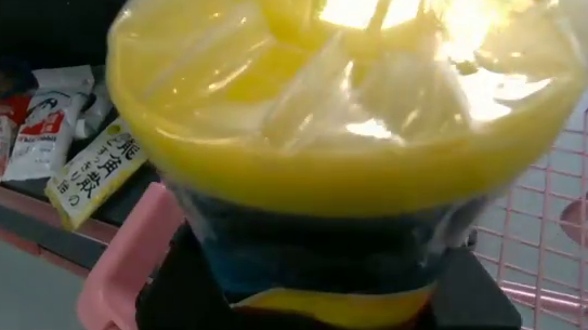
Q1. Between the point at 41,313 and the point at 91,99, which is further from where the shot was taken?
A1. The point at 41,313.

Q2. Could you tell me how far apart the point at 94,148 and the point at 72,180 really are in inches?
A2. 2.3 inches.

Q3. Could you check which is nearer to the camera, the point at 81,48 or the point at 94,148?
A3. The point at 94,148.

